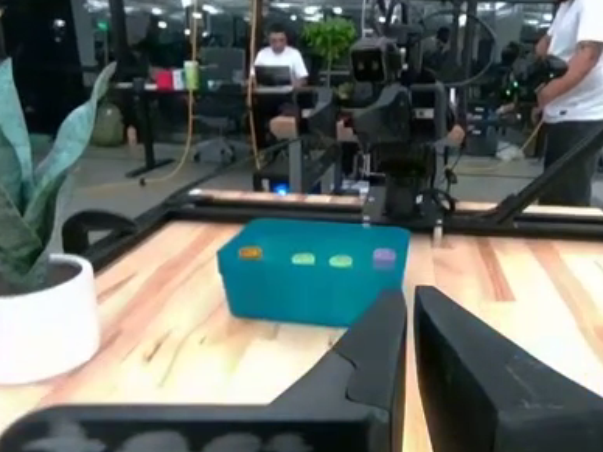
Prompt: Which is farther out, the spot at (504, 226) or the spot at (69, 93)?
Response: spot at (69, 93)

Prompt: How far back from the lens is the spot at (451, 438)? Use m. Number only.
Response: 0.07

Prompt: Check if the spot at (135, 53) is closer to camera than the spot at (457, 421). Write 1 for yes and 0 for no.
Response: 0

